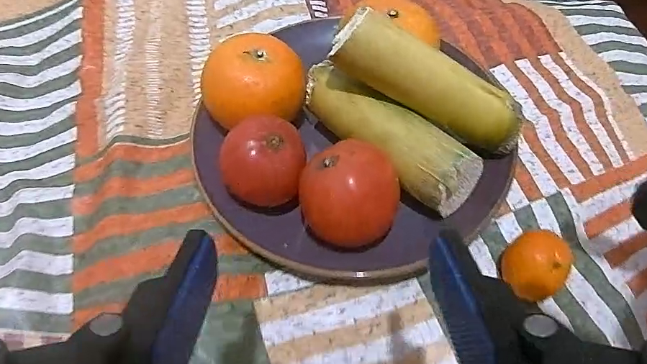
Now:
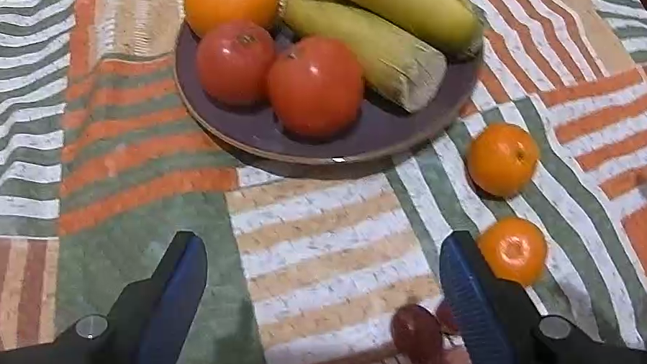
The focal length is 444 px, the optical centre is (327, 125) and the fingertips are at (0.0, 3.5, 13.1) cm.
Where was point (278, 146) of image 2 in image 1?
[309, 255]
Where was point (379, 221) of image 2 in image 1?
[413, 330]
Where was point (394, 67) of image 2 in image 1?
[432, 175]
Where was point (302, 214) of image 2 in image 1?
[334, 324]
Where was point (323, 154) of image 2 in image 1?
[357, 265]
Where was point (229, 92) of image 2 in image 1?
[255, 195]
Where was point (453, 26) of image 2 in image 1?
[491, 125]
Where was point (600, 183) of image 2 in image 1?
[627, 279]
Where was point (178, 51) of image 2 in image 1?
[196, 136]
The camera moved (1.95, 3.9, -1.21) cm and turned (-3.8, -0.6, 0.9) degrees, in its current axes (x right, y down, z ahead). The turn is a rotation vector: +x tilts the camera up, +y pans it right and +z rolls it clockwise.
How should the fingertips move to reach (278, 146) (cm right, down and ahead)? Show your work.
In image 1: (309, 255)
Lens distortion: small
Corrected for the turn = (309, 255) rotated by (3.8, 0.6, -0.9) degrees = (316, 224)
Parallax in y = 224 - 146 = 78 px
Pixels from centre = 224 - 125 = 99 px
Depth = (focal length × move down - pixels from centre × move ahead) / parallax = (444 × 3.9 - 99 × (-1.21)) / 78 = (1731.6 - (-119.79)) / 78 = 1851.39 / 78 = 23.7 cm
Right of the camera = (x - centre x) × depth / focal length = (278 - 327) × 23.7 / 444 = -2.6 cm
Down from the camera = (y - centre y) × depth / focal length = (146 - 125) × 23.7 / 444 = 1.1 cm
Offset = (right, down, depth) - fingertips = (-2.6, 1.1, 23.7) - (0.0, 3.5, 13.1) = (-2.6, -2.4, 10.6) cm
Between the fingers? no
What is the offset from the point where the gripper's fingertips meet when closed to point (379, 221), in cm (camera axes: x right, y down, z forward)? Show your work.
In image 1: (413, 330)
Lens distortion: too large to triangulate
Depth by eye ≈ 21.5 cm
Right of the camera = (x - centre x) × depth / focal length = (379 - 327) × 21.5 / 444 = 2.5 cm
Down from the camera = (y - centre y) × depth / focal length = (221 - 125) × 21.5 / 444 = 4.6 cm
Offset = (right, down, depth) - fingertips = (2.5, 4.6, 21.5) - (0.0, 3.5, 13.1) = (2.5, 1.1, 8.4) cm
Between the fingers? no
